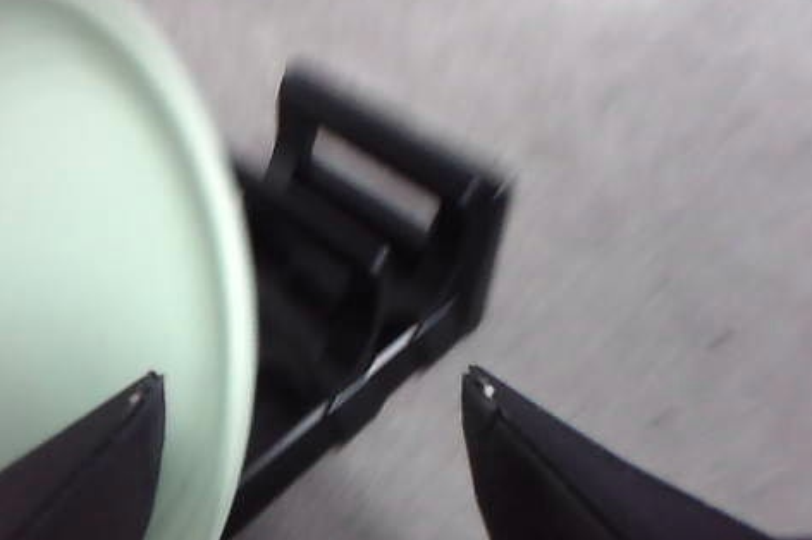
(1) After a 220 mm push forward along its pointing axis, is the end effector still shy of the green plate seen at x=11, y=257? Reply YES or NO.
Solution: NO.
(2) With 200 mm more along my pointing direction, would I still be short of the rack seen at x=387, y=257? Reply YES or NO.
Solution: NO.
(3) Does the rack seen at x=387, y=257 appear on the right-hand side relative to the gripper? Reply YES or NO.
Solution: YES.
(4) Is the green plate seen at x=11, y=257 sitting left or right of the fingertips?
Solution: Left.
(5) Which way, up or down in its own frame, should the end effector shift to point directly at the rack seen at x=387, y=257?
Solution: Down.
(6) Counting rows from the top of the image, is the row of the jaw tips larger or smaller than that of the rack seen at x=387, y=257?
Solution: Larger.
